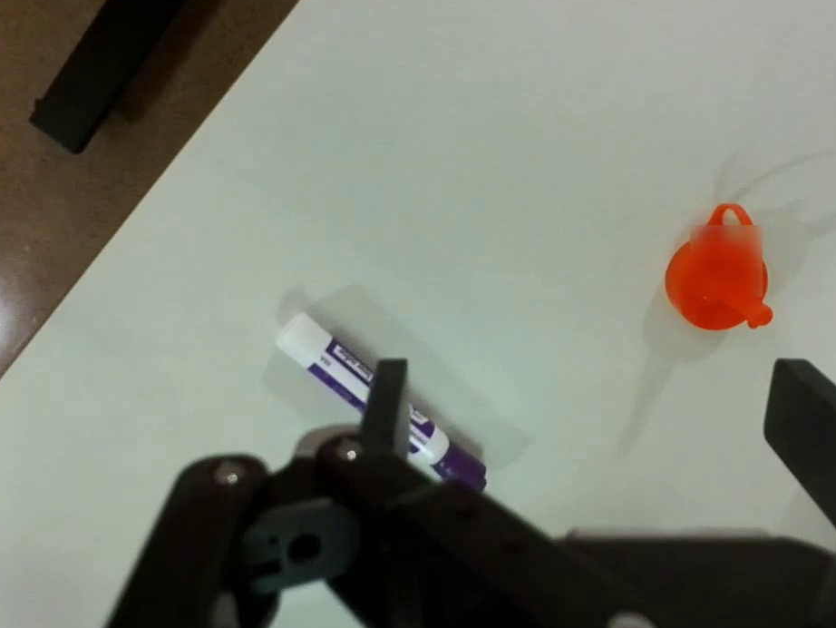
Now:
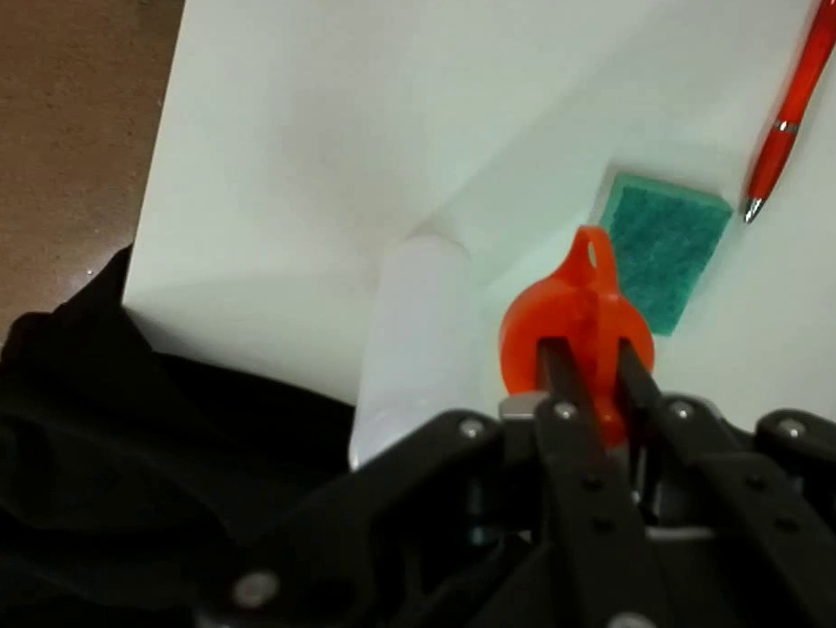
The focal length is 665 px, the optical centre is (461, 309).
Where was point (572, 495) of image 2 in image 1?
on the gripper
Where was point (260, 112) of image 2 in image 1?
out of view
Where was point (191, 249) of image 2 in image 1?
out of view
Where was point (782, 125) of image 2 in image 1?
out of view
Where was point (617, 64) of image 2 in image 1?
[323, 604]
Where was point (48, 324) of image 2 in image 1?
out of view
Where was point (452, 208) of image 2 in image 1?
out of view
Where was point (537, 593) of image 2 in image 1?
on the gripper
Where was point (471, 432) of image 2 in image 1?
on the gripper
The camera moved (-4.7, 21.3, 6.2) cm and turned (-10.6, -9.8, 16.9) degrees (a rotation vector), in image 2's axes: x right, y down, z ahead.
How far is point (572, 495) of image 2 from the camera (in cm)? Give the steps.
In image 1: it moves with the camera, so can't triangulate
Depth ≈ 9.5 cm
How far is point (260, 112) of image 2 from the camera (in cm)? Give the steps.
In image 1: out of view, so can't triangulate
Depth ≈ 32.8 cm
